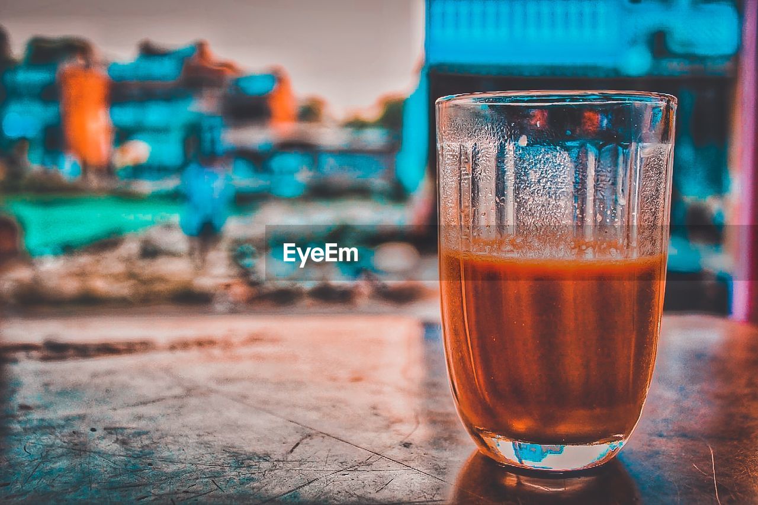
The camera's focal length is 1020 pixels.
the clear glass tumbler end-to-end length (cm)	10
grip width for the amber liquid (cm)	5
the glass base camera range (cm)	26
the clear glass tumbler real width (cm)	6
longest extent of the glass rim (cm)	6
